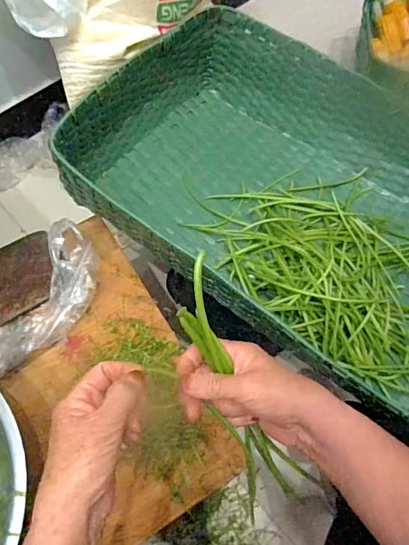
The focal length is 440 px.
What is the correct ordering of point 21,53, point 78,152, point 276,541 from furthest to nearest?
point 21,53
point 276,541
point 78,152

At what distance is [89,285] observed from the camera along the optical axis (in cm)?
58.5

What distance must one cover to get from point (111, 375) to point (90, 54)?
1.992ft

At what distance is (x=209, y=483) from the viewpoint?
511 millimetres

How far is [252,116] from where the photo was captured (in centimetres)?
83.0

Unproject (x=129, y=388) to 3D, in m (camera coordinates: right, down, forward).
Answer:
(-0.054, 0.085, 0.316)

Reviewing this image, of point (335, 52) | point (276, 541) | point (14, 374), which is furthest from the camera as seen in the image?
point (335, 52)

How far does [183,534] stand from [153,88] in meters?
0.738

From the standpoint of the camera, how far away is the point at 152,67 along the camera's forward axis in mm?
698

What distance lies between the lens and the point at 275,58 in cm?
75.8

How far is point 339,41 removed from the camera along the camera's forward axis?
1161 millimetres

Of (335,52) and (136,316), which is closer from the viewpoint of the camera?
(136,316)

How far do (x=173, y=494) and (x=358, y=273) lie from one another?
1.266ft

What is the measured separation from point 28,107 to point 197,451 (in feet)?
2.661

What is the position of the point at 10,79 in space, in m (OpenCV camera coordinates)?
(-0.397, -0.393, 0.913)

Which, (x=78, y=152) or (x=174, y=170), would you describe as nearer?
(x=78, y=152)

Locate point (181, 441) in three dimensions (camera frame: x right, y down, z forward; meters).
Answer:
(-0.028, 0.204, 0.522)

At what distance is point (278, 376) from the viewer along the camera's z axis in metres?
0.332

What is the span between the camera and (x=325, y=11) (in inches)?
47.39

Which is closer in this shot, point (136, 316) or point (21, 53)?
point (136, 316)

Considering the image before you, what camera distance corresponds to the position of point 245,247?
2.196ft

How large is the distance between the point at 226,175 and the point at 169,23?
27.2 cm

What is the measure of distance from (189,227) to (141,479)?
0.365m
